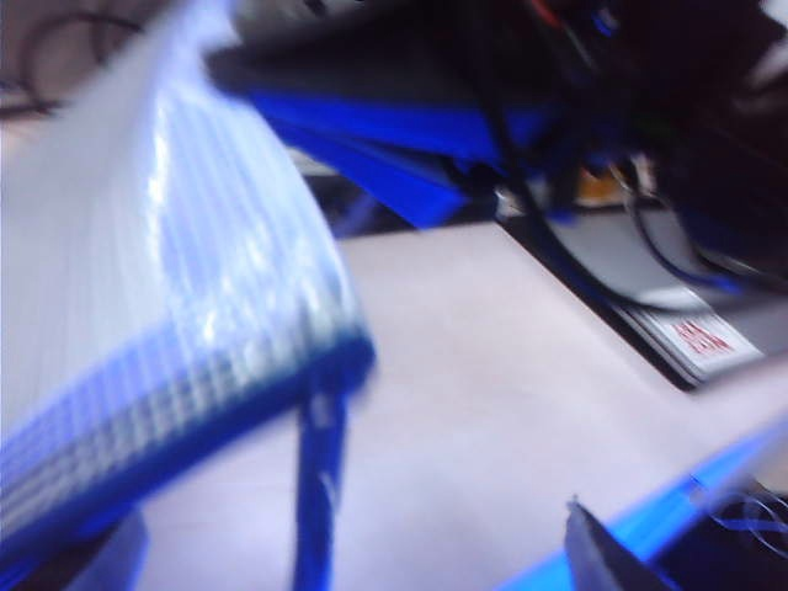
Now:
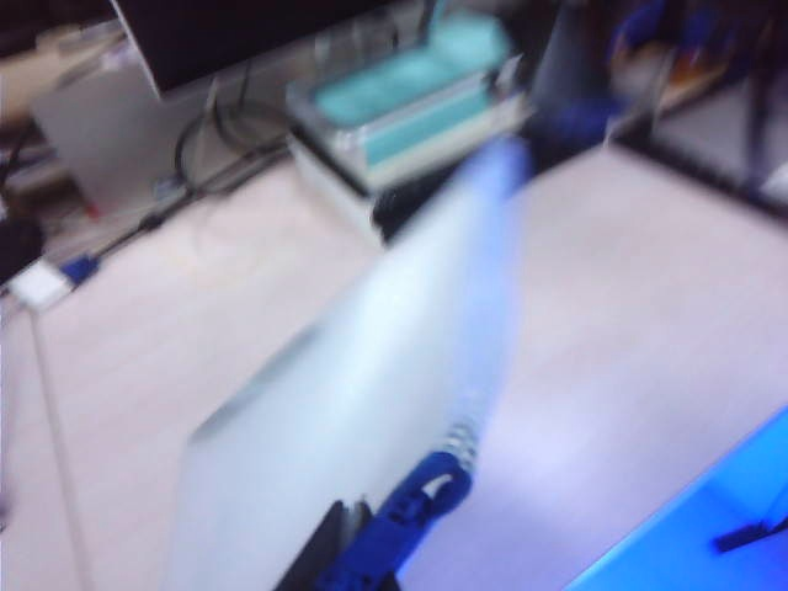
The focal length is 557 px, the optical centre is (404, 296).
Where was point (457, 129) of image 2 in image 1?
hidden
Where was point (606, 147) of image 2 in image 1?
[494, 226]
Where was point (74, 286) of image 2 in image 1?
out of view
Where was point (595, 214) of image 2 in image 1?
[470, 281]
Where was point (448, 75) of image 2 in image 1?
hidden
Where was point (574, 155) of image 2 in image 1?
[464, 222]
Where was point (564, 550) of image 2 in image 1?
out of view
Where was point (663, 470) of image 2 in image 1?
[479, 559]
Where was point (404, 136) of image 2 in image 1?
hidden
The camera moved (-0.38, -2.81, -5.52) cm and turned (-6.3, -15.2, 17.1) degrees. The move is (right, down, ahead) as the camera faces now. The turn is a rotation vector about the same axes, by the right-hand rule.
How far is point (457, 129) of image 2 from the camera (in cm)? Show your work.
Match in image 1: hidden, so can't triangulate
Depth ≈ 56.0 cm
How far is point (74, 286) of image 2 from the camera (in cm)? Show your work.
Match in image 1: out of view, so can't triangulate
Depth ≈ 58.0 cm
